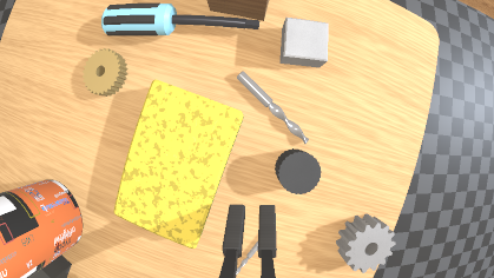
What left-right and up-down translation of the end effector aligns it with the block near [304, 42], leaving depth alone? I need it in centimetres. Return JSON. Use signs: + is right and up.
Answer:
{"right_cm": 3.5, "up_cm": 9.3}
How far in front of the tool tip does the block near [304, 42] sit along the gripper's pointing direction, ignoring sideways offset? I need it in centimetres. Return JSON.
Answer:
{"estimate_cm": 5.9}
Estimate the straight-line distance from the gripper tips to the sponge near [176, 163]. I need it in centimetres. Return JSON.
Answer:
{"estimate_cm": 5.7}
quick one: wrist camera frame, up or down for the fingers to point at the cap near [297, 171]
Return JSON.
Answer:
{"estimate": "up"}
